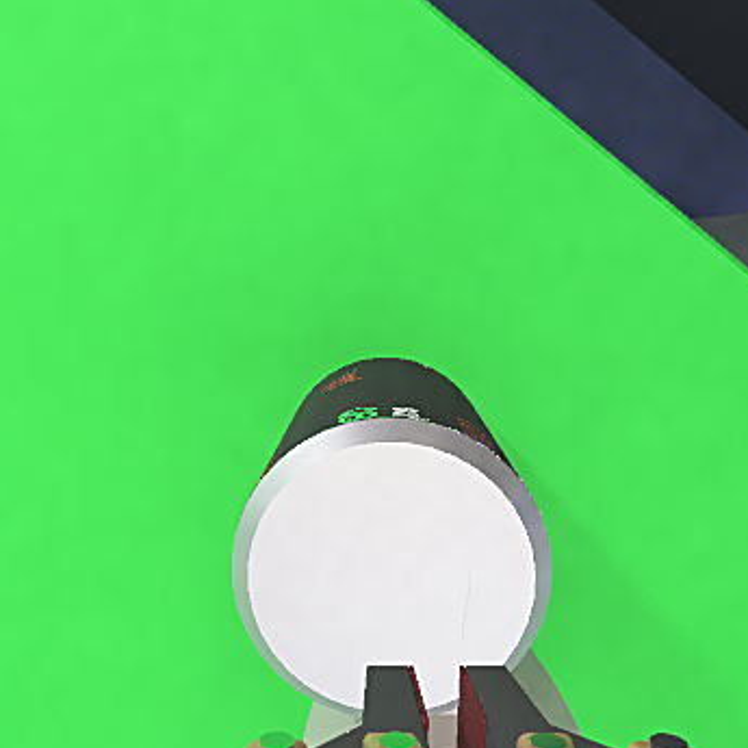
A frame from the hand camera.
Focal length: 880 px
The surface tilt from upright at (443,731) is 90°.
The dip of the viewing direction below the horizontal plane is 83°.
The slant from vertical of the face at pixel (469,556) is 90°.
